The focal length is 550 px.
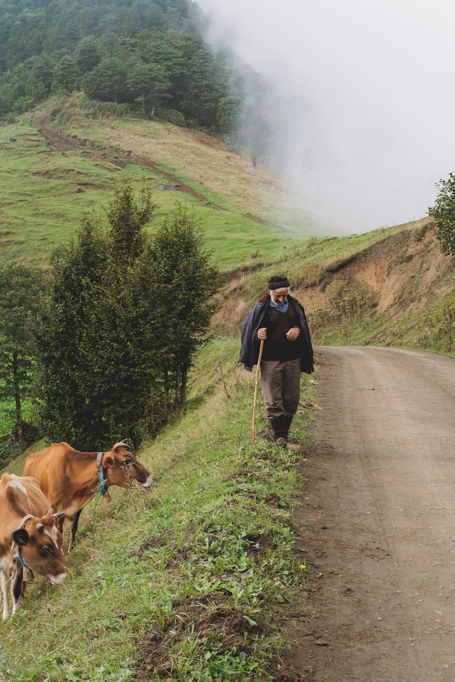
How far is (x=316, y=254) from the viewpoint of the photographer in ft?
145

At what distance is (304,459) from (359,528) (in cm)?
234

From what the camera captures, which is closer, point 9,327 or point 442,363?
point 442,363

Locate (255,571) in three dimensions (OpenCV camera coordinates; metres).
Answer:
(0.25, 2.06, 4.89)

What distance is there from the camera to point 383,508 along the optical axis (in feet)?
20.8

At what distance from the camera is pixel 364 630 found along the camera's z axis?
4.12 metres

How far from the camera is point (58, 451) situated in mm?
10797

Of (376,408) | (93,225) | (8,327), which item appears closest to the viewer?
(376,408)

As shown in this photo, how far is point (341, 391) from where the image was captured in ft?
46.1

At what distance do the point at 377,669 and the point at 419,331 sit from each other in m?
25.5

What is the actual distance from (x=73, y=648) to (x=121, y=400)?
1650 cm

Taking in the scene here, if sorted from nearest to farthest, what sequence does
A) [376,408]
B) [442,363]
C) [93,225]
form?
[376,408], [442,363], [93,225]

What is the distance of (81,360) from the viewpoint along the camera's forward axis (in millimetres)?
20625

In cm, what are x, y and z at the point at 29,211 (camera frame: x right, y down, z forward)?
(-2523, -1648, 6950)

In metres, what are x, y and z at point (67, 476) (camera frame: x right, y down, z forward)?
(-3.11, 2.63, 10.58)

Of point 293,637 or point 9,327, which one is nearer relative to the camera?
point 293,637

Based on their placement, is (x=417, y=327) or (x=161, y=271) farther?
(x=417, y=327)

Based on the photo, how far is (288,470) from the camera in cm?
767

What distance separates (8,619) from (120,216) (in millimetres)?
17792

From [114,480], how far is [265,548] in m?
5.67

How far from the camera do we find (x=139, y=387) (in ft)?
66.0

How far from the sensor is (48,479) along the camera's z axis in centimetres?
1062

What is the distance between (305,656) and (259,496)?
2682mm
